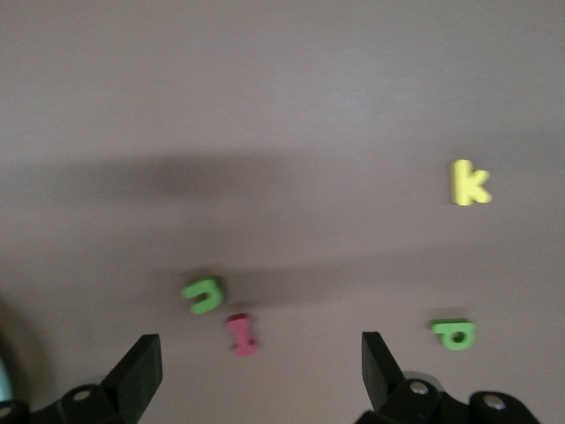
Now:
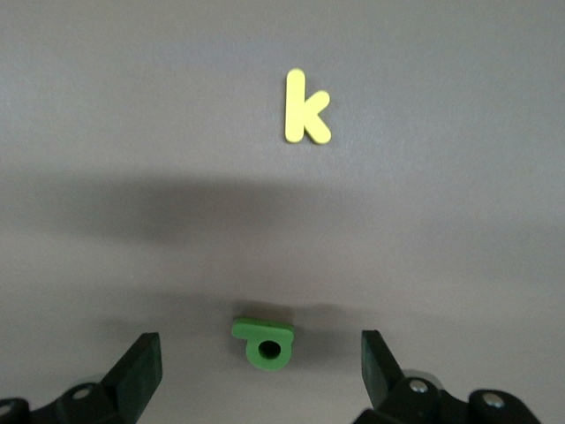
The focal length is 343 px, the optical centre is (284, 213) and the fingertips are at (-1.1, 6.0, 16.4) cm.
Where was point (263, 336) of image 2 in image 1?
[456, 329]
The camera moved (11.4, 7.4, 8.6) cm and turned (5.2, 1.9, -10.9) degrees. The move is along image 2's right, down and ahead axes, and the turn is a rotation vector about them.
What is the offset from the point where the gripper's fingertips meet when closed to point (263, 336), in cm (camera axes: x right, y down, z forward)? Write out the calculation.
Match in image 1: (456, 329)
Lens distortion: small
Without the rotation = (456, 329) rotated by (-5.2, -1.9, 10.9) degrees = (420, 393)
Disparity in x = 420 - 263 = 157 px
Pixels from centre = 420 - 284 = 136 px
Depth = (focal length * move right - pixels from centre * move ahead) / disparity = (343 * 11.4 - 136 * 8.6) / 157 = (3910.2 - 1169.6) / 157 = 2740.6 / 157 = 17.5 cm
Right of the camera = (x - centre x) * depth / focal length = (263 - 284) * 17.5 / 343 = -1.1 cm
Down from the camera = (y - centre y) * depth / focal length = (336 - 213) * 17.5 / 343 = 6.3 cm
Offset = (right, down, depth) - fingertips = (-1.1, 6.3, 17.5) - (-1.1, 6.0, 16.4) = (0.0, 0.3, 1.1) cm
If I closed now, would that point be between the fingertips? maybe
